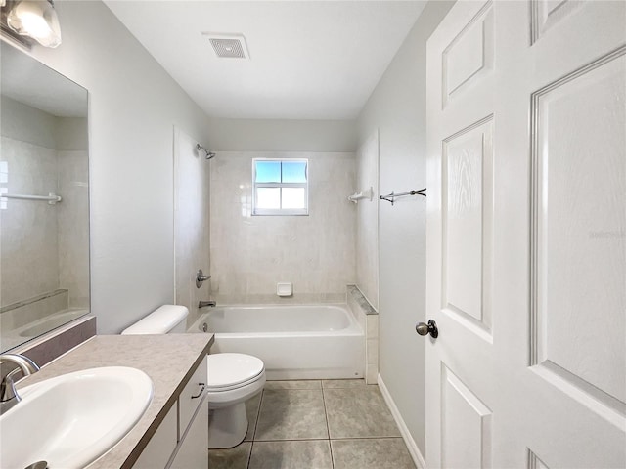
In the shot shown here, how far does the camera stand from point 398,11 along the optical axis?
5.09ft

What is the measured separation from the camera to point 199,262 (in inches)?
114

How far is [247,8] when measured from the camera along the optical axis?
1525 millimetres

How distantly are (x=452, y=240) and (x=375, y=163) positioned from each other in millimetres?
1646

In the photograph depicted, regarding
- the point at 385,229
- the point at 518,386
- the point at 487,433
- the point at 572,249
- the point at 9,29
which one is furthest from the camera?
the point at 385,229

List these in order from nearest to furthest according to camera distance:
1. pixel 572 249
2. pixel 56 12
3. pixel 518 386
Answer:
pixel 572 249 → pixel 518 386 → pixel 56 12

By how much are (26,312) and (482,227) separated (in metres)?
1.55

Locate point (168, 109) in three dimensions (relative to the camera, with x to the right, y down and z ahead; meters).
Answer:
(-1.07, -0.93, 2.20)

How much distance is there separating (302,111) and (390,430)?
2.84 m

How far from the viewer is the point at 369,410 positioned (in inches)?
83.9

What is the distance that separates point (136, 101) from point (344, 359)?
2399 mm

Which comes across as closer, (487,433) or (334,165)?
(487,433)

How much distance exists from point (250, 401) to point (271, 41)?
2.50 metres

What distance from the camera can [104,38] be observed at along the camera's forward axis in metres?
1.48

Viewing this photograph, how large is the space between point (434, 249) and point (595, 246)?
58 centimetres

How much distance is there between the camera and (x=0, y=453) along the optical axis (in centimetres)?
70

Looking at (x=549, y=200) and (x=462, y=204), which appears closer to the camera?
(x=549, y=200)

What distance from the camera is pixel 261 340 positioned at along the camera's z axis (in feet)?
8.20

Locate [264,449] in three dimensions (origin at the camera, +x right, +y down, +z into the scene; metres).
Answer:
(-0.29, 1.29, 1.77)

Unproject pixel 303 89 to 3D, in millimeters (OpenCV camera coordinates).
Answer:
(-79, -1232, 2514)

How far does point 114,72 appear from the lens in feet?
5.12

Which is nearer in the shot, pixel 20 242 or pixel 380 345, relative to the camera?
pixel 20 242

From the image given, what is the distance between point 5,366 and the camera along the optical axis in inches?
31.1
